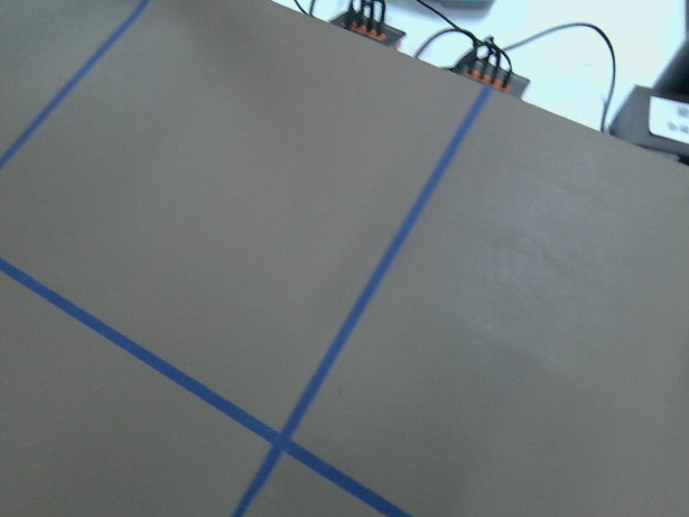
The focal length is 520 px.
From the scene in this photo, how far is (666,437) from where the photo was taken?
1.314 feet

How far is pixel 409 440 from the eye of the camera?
1.341 ft

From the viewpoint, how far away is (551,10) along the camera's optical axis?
2.320ft

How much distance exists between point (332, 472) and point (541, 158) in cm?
34.6

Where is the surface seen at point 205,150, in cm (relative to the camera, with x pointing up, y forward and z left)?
(10.9, 52.5, 14.1)

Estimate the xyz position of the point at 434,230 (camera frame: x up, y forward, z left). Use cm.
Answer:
(2.6, 47.9, -8.3)

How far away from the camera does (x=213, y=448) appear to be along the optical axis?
413 millimetres

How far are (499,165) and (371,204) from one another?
13.1 cm

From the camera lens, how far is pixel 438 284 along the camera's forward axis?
45.8cm

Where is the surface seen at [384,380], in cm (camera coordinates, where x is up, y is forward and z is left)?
(-10.1, 42.8, -3.3)

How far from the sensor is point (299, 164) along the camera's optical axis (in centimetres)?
51.4

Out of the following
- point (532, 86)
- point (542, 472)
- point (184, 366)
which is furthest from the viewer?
point (532, 86)

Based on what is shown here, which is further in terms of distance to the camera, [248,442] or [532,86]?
[532,86]

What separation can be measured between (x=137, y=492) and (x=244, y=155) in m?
0.32

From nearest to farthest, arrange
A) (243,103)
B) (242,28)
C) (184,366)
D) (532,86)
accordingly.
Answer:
1. (184,366)
2. (243,103)
3. (242,28)
4. (532,86)

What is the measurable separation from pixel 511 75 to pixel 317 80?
238 mm

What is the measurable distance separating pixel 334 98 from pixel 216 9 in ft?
0.63

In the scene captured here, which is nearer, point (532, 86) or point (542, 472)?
point (542, 472)

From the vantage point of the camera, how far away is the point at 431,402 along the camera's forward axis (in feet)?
1.38

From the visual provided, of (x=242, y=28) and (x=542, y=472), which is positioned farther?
(x=242, y=28)

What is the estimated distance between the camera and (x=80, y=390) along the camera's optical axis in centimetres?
43.6

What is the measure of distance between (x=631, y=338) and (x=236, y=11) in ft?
1.74

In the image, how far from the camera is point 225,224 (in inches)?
19.34
